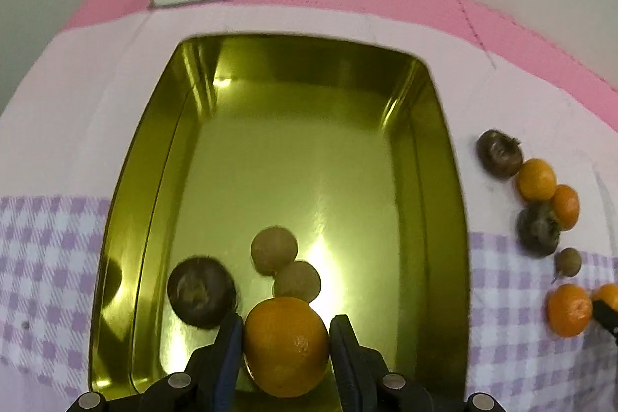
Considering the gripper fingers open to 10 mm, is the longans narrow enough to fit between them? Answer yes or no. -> no
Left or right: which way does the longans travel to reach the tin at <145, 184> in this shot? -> left
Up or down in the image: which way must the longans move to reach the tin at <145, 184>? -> up
